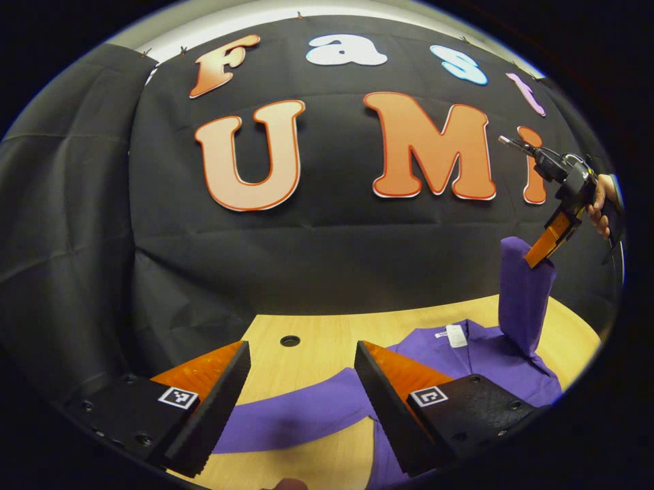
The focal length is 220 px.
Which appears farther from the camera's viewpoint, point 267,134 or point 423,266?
point 423,266

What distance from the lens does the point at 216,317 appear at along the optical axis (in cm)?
72.1

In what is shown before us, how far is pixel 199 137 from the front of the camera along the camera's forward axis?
1.684 ft

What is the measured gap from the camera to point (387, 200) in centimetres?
54.3

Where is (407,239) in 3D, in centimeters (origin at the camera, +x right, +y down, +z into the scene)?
(22.8, -1.7, 58.4)

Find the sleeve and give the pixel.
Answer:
(521,296)

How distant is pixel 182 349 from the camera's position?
631 mm

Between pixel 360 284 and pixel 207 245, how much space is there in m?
0.50

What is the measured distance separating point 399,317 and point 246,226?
58.0 centimetres

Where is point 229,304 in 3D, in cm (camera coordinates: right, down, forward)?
(-35.2, 25.0, 71.5)

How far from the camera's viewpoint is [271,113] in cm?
47.0

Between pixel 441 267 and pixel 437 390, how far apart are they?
0.63 m

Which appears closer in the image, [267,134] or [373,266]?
[267,134]

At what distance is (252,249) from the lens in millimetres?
627

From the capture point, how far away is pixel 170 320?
2.081ft

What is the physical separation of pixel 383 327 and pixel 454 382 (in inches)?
23.18

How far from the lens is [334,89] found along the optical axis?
451mm
